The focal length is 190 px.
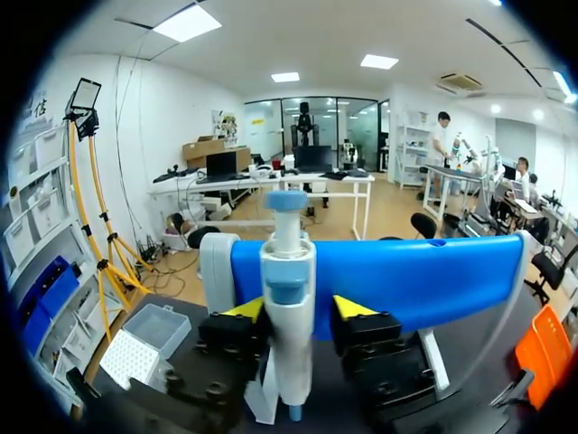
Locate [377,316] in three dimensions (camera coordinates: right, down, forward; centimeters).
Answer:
(3.6, 4.2, 7.6)

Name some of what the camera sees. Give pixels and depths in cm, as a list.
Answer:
- blue pipette stand (424,280): 10.2 cm

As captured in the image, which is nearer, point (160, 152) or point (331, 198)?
point (160, 152)

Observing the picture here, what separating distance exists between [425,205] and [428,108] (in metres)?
2.607

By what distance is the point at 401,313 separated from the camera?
107 mm

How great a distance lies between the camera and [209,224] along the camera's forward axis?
2143mm

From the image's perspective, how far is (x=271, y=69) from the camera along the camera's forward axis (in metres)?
2.889

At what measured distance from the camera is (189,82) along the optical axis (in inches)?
87.21

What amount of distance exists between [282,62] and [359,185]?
3084 millimetres

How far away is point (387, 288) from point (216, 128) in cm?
431.4

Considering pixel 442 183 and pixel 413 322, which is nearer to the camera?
pixel 413 322

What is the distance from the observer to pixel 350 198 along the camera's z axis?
3275 millimetres

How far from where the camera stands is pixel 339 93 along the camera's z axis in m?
4.412

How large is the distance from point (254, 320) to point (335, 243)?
2.50 inches

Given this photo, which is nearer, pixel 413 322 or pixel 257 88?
pixel 413 322

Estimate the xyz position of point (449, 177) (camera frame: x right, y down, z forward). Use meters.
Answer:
(2.080, -0.672, 1.982)

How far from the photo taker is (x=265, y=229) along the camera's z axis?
237.7 cm

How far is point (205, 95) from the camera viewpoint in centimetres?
281.2
